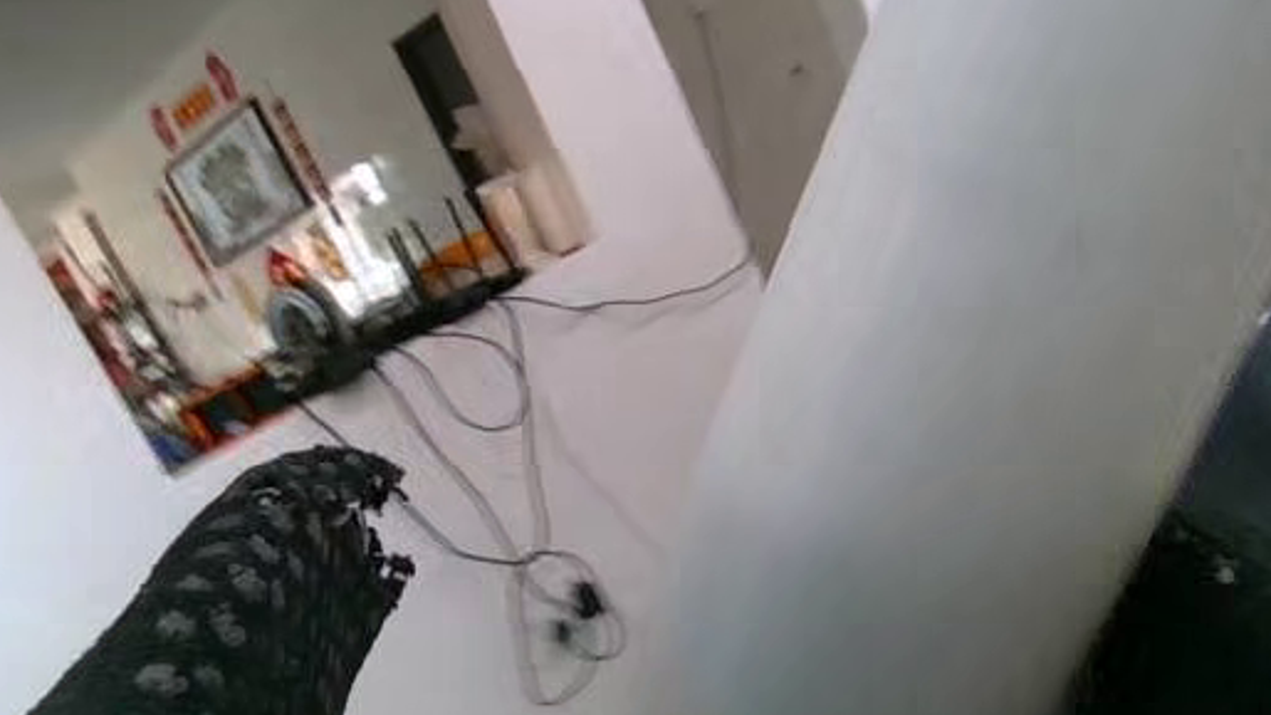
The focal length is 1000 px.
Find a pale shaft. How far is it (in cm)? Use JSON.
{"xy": [948, 453], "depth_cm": 6.9}
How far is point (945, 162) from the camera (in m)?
0.068
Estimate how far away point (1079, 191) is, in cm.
6.5
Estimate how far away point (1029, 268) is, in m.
0.067
